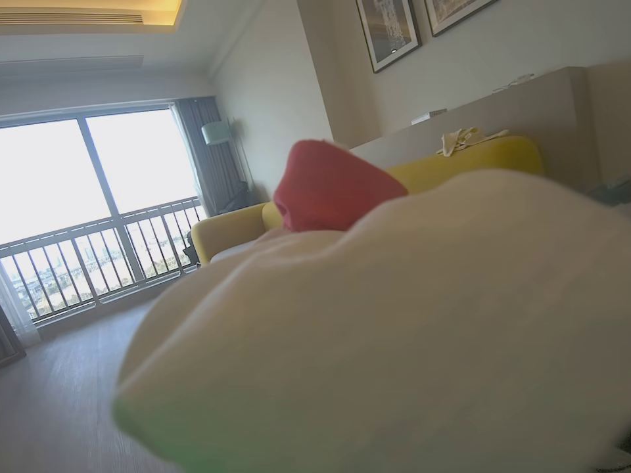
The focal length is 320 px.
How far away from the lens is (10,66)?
254.5 cm

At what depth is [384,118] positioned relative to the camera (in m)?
2.31

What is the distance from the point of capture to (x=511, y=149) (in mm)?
1263

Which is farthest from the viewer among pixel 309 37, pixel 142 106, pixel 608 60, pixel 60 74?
pixel 142 106

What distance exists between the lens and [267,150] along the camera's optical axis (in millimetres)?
3184

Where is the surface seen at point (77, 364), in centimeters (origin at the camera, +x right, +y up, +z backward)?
(-150.5, -81.5, -209.3)

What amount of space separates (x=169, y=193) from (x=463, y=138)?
309.2 centimetres

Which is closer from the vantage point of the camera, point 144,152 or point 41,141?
point 41,141

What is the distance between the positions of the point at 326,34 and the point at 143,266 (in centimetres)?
280.6

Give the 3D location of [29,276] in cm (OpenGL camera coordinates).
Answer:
(-251.7, -35.6, -288.8)

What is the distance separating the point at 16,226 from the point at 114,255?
801 millimetres

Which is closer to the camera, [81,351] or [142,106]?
[81,351]

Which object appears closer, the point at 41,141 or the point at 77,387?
the point at 77,387

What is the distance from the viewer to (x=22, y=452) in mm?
1268

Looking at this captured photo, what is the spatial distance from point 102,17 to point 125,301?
2448 mm

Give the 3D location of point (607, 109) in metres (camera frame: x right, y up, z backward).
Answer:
(1.206, 0.527, -1.228)

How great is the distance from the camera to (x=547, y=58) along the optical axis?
1407 mm

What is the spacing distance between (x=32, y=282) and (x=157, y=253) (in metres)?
1.05

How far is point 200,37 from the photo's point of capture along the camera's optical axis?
294.5 cm

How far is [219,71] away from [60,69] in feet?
4.59

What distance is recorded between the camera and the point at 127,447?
115.1 cm

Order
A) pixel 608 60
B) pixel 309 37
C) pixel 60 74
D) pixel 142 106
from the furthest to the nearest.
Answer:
pixel 142 106 > pixel 60 74 > pixel 309 37 > pixel 608 60

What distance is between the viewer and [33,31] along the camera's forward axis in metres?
2.19
